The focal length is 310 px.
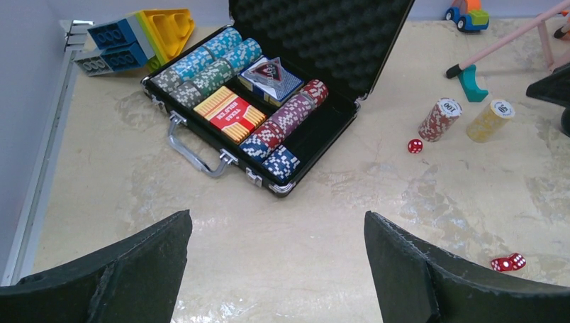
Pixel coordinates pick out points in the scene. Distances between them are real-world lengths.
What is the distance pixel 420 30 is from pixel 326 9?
0.332 m

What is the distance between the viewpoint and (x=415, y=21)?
67.8 centimetres

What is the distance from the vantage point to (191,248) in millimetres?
396

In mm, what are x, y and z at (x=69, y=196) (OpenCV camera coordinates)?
(-295, 48, 421)

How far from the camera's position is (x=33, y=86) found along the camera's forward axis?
50.4cm

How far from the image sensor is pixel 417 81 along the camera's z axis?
1.899 ft

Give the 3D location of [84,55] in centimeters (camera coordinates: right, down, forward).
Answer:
(-32.4, -17.1, 50.1)

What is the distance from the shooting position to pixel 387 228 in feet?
0.375

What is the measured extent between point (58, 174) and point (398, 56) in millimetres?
624

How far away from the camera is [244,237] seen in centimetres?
40.8

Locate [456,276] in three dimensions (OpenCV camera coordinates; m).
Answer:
(0.042, 0.028, 0.071)

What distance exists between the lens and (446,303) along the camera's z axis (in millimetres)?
69

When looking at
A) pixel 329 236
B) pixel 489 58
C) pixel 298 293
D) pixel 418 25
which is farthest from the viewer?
pixel 418 25

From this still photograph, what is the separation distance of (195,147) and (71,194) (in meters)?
0.176

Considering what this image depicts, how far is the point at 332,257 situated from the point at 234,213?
14.6cm

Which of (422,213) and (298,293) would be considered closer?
(298,293)

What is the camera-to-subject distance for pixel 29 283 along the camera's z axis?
6.8 cm

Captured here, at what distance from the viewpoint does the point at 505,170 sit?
0.488 metres

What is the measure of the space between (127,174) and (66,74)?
259mm

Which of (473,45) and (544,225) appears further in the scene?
(473,45)

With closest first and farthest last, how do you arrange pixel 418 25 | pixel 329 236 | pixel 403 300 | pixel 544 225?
pixel 403 300, pixel 329 236, pixel 544 225, pixel 418 25

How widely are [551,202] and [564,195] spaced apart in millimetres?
31

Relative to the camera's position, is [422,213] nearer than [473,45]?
Yes
